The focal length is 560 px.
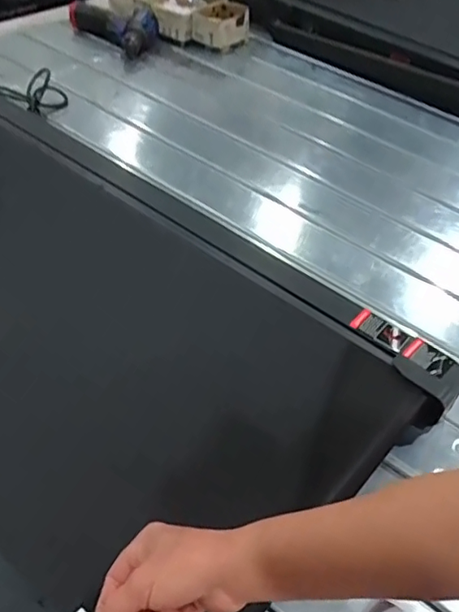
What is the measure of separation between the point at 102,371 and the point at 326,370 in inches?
11.59

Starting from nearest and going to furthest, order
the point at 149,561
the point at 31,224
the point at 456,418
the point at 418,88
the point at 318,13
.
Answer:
the point at 149,561
the point at 456,418
the point at 31,224
the point at 418,88
the point at 318,13

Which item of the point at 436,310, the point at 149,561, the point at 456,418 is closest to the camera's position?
the point at 149,561

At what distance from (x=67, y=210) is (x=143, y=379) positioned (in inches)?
8.90

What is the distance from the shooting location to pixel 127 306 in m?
0.718

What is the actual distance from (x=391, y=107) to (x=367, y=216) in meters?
0.428

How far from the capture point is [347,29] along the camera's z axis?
139.6 centimetres

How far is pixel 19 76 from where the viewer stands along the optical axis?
125.5 centimetres

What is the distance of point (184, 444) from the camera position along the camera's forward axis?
714 mm

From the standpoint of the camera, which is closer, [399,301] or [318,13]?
[399,301]

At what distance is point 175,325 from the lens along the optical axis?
69.2 centimetres

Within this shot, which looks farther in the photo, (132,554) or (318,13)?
(318,13)

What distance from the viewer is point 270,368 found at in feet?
2.150

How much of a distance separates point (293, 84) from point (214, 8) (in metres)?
0.326

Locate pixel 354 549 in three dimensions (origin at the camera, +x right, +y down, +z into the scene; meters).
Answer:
(0.074, 0.145, 0.316)

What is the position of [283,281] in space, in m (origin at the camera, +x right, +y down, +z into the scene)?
(0.067, -0.029, 0.695)

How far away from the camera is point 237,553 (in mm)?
335

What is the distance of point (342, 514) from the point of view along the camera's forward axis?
12.74 inches

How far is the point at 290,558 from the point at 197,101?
1.191 m

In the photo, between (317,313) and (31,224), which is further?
(31,224)

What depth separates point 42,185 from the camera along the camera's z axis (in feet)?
2.325

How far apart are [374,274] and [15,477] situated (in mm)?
575

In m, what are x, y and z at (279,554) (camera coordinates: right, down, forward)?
(0.030, 0.153, 0.330)
